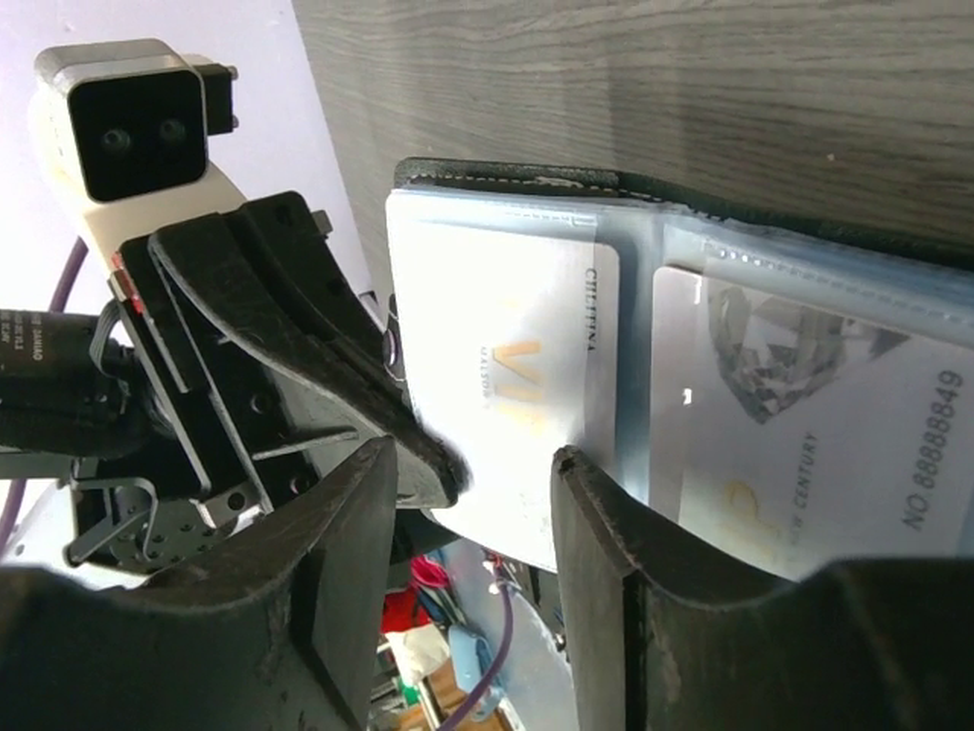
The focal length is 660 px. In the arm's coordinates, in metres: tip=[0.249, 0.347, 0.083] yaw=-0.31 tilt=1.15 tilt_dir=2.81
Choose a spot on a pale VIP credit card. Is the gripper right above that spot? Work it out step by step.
Pale VIP credit card: at (822, 411)
Going straight down, the gripper lands at: (724, 358)
Gap right in the image ≈ 0.040 m
Gap up in the image ≈ 0.038 m, after correcting for the viewing angle (in raw pixels, the point is below the landing spot)
Image right, in the arm's axes = (cos(yaw), sin(yaw)) = (cos(-0.31), sin(-0.31)) = (0.952, -0.305)
Image up, in the arm's axes = (-sin(yaw), cos(yaw)) = (0.305, 0.952)
Move = gap right × image right + gap up × image up = 0.040 × (0.952, -0.305) + 0.038 × (0.305, 0.952) = (0.050, 0.024) m
New position = tip + move = (0.249, 0.347) + (0.050, 0.024) = (0.299, 0.371) m
Length of the move = √(0.050² + 0.024²) = 0.055 m
Lined up (within 0.02 m)? 0.055 ≥ 0.02, so no
